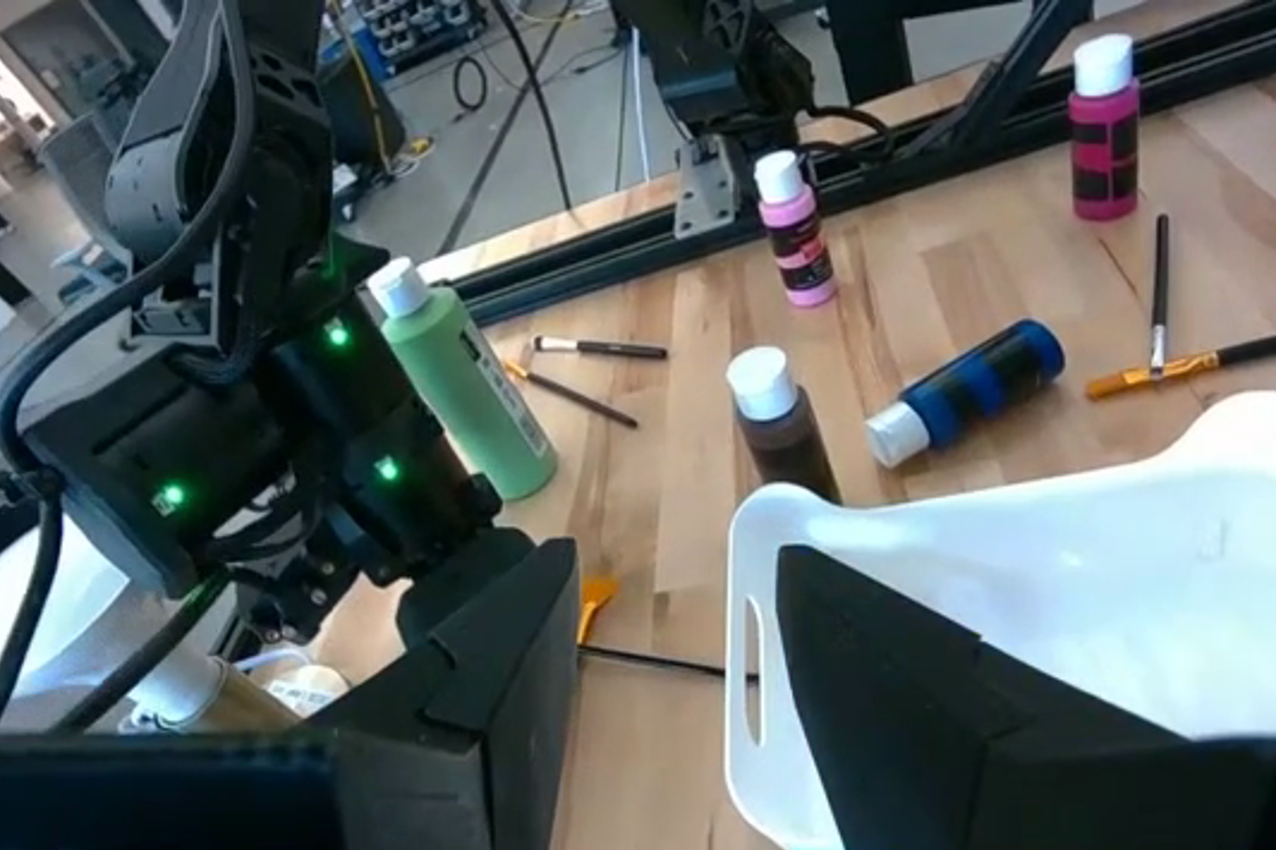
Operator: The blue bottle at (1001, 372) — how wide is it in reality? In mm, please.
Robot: Approx. 31 millimeters
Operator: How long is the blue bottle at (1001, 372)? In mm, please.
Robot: Approx. 102 millimeters
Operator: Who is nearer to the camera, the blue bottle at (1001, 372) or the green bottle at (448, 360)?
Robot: The blue bottle
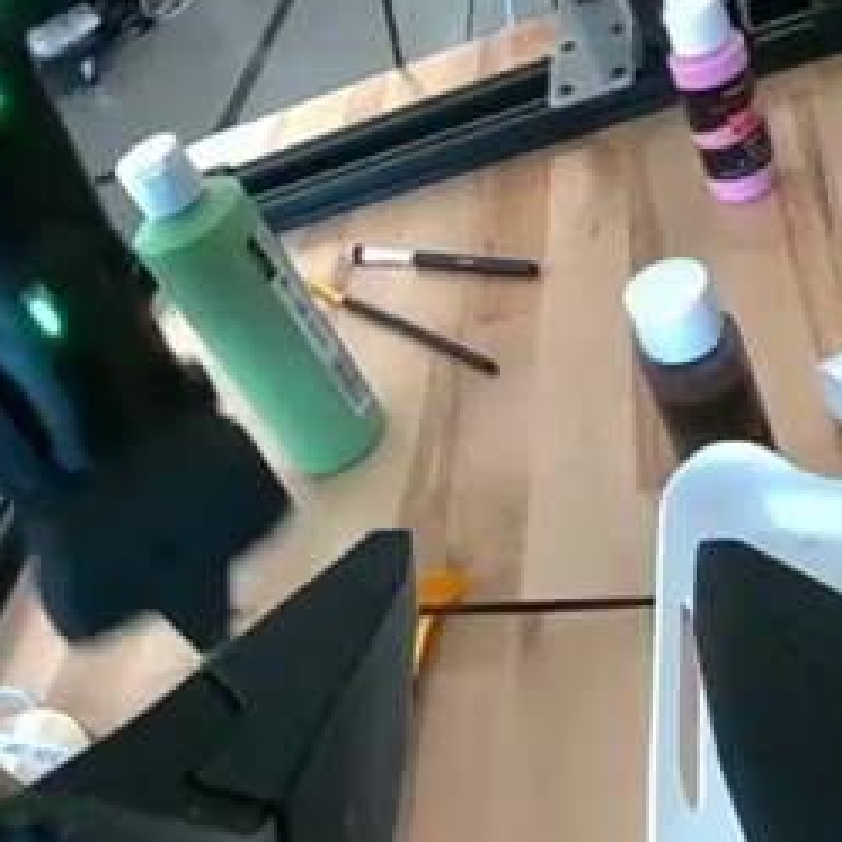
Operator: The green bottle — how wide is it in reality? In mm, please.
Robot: Approx. 47 millimeters
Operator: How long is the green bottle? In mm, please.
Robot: Approx. 163 millimeters
